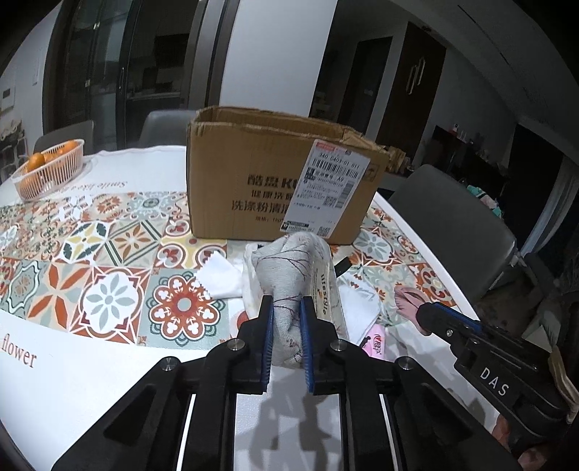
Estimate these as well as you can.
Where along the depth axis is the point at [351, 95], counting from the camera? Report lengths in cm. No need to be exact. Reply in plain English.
The distance between the lens and the point at [351, 95] is 276 cm.
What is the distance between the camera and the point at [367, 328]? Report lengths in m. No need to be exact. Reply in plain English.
Along the camera's viewing axis, the point at [367, 328] is 0.18 m out.
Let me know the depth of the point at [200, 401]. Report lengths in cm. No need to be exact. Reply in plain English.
The point at [200, 401] lies at roughly 5 cm from the camera.
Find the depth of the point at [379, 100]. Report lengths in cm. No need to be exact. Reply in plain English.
In camera coordinates, the point at [379, 100] has a depth of 209 cm.
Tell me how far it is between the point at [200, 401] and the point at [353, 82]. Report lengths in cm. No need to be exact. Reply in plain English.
The distance separating the point at [200, 401] and the point at [353, 82] is roughly 378 cm.
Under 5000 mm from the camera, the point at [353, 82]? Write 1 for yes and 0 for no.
1
